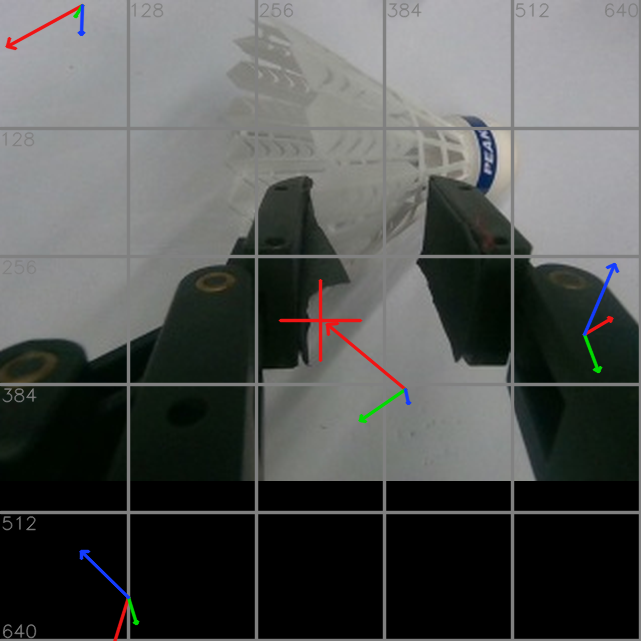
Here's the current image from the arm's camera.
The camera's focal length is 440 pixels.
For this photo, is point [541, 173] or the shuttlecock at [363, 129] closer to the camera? The shuttlecock at [363, 129]
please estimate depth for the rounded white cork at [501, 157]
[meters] 0.116 m
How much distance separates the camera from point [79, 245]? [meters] 0.123 m
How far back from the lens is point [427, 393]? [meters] 0.134 m
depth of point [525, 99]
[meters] 0.147 m
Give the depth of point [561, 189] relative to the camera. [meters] 0.147 m
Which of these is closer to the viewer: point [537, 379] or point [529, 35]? Point [537, 379]
